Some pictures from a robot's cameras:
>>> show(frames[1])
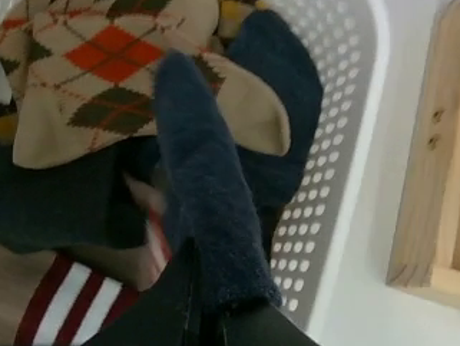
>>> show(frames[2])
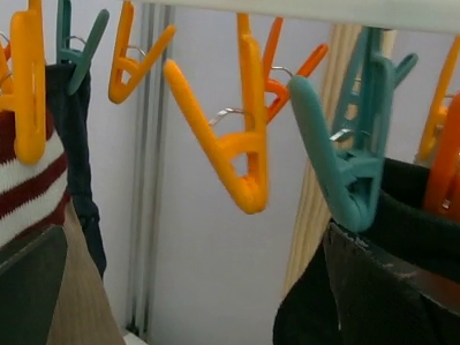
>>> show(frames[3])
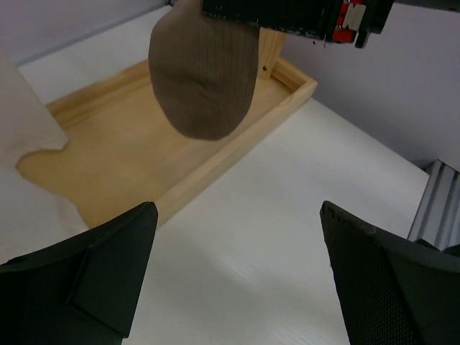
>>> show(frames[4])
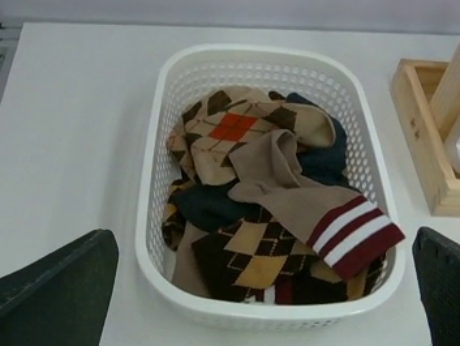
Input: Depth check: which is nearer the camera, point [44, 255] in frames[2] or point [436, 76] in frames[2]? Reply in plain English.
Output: Of the two, point [44, 255] in frames[2] and point [436, 76] in frames[2], the one nearest the camera is point [44, 255] in frames[2].
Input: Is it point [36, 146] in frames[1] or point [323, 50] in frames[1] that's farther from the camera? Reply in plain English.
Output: Measured from the camera, the farther of point [36, 146] in frames[1] and point [323, 50] in frames[1] is point [323, 50] in frames[1].
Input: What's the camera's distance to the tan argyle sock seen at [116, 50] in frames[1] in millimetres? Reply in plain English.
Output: The picture puts the tan argyle sock seen at [116, 50] in frames[1] at a depth of 314 mm.
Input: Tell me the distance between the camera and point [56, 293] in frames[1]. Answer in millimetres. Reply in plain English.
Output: Along the camera's viewing axis, point [56, 293] in frames[1] is 309 mm out.
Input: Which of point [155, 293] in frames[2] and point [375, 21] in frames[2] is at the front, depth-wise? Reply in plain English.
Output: From the camera's viewpoint, the closer of point [155, 293] in frames[2] and point [375, 21] in frames[2] is point [375, 21] in frames[2].
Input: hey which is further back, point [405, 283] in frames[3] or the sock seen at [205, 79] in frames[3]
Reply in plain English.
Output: Out of point [405, 283] in frames[3] and the sock seen at [205, 79] in frames[3], the one further from the camera is the sock seen at [205, 79] in frames[3].
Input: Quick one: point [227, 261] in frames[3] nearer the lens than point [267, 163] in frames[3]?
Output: yes
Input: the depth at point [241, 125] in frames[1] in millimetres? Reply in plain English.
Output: The depth at point [241, 125] in frames[1] is 285 mm.
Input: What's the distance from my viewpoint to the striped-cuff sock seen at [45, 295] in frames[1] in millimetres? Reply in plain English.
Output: In camera coordinates, the striped-cuff sock seen at [45, 295] in frames[1] has a depth of 307 mm.
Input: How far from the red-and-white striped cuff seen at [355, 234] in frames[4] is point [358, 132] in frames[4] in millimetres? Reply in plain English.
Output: The estimated distance from the red-and-white striped cuff seen at [355, 234] in frames[4] to point [358, 132] in frames[4] is 180 mm.
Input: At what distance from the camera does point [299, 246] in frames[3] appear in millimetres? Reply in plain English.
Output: The distance from the camera to point [299, 246] in frames[3] comes out to 416 mm.
